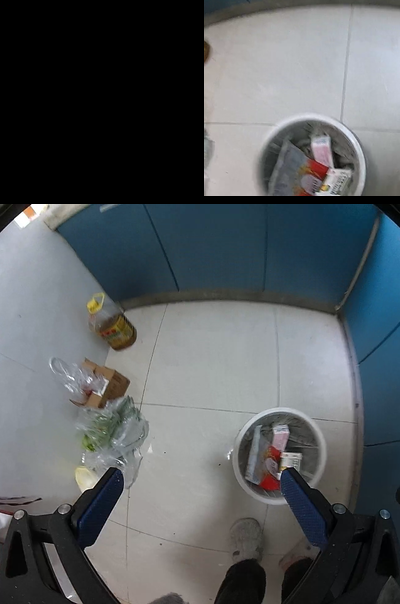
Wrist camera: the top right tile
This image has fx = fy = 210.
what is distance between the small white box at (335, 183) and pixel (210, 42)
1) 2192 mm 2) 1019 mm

2) 1019 mm

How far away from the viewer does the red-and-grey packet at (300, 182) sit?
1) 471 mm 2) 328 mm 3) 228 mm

1) 471 mm

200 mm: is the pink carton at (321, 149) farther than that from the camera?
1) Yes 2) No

1) Yes

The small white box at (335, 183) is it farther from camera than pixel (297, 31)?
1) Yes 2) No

2) No

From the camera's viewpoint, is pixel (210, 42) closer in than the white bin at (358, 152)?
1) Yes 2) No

2) No

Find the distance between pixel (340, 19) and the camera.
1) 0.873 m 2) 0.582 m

1) 0.873 m

